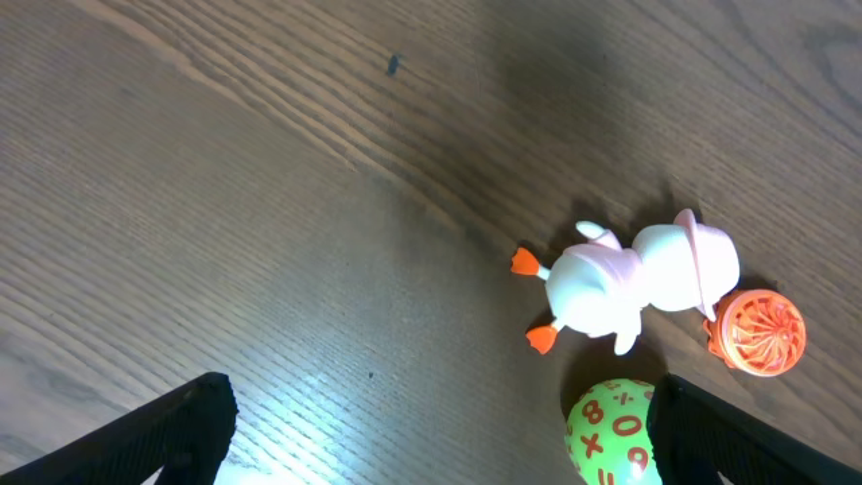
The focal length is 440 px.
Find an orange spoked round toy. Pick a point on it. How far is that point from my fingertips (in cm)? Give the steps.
Where the fingertips would meet: at (429, 397), depth ≈ 9.5 cm
Orange spoked round toy: at (756, 332), depth ≈ 26.1 cm
Forward = object depth − fingertip depth = 26.1 − 9.5 = 16.6 cm
Right of the fingertips ≈ 19.5 cm
Down from the fingertips ≈ 2.0 cm
Distance = √(forward² + right² + down²) = √(16.6² + 19.5² + 2.0²) = 25.7 cm
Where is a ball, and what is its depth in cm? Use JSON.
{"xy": [609, 445], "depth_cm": 21.7}
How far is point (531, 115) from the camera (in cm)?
28.8
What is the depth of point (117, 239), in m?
0.261
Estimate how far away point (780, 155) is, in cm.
30.0
